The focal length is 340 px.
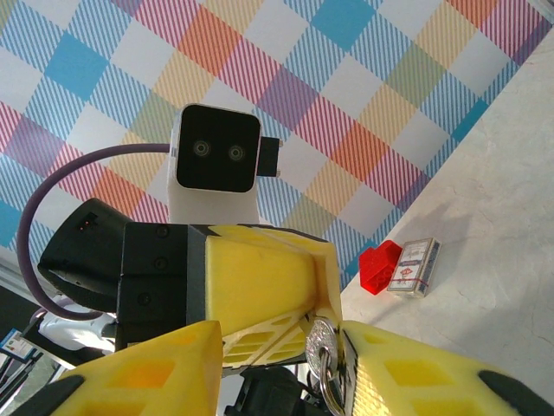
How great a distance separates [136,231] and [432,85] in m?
0.67

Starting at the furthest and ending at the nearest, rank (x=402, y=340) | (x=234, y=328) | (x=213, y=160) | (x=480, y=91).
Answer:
(x=480, y=91)
(x=213, y=160)
(x=234, y=328)
(x=402, y=340)

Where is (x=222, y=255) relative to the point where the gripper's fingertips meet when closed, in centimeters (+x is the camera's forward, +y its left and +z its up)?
(1.5, 1.8, 2.1)

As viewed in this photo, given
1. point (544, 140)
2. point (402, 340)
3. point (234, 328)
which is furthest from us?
point (544, 140)

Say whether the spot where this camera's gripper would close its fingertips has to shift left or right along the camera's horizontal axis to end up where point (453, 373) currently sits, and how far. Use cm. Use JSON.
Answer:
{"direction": "right", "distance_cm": 3.2}

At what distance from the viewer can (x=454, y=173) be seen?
0.56 meters

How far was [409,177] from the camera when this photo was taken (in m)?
0.69

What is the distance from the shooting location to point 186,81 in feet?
2.06

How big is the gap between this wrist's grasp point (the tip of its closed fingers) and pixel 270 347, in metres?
0.03

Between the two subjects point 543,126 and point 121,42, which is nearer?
point 543,126

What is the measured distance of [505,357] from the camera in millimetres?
319

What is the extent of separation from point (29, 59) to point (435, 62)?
753 mm

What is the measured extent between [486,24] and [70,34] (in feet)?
2.50

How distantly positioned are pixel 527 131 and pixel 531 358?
319mm

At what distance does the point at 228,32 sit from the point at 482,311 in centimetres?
58.4

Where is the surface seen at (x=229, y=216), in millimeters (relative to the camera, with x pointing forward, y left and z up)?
(183, 23, -4)

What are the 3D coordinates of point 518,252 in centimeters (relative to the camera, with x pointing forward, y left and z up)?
(37.1, -27.1, -4.8)

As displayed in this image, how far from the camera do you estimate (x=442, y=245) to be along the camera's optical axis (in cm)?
48.6

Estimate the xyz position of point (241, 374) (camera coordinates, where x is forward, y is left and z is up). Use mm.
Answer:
(413, 38, -202)

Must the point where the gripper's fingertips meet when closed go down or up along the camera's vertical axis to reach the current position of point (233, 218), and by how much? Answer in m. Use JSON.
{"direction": "up", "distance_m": 0.030}

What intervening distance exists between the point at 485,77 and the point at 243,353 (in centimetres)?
74.3

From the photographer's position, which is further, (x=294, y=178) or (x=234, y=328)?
(x=294, y=178)

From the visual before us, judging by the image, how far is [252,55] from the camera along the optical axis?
62.2 cm

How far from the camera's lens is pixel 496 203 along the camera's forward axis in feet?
1.45

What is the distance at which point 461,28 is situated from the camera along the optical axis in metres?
0.63

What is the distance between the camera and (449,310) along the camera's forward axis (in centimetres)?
40.9

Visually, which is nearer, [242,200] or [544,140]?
[242,200]
